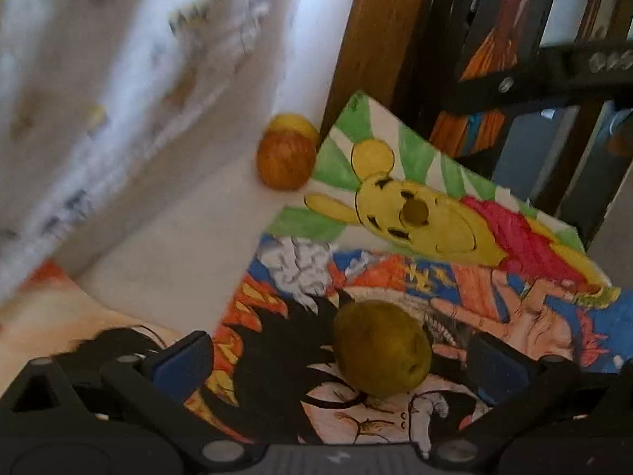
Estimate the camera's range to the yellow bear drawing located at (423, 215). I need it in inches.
17 in
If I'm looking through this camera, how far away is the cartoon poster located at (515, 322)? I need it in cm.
29 cm
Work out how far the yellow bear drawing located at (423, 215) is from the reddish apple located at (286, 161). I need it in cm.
16 cm
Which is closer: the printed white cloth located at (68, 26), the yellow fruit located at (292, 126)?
The printed white cloth
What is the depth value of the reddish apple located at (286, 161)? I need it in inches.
15 in
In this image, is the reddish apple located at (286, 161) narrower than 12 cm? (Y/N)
Y
